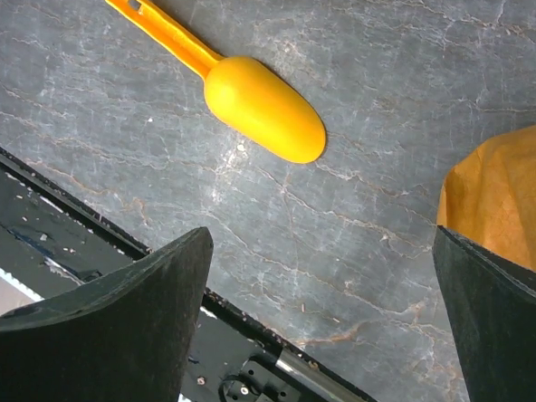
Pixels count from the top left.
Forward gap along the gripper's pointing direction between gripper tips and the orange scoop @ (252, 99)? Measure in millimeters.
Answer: approx. 183 millimeters
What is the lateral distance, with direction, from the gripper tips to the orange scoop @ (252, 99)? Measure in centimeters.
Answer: 5.8 centimeters to the left
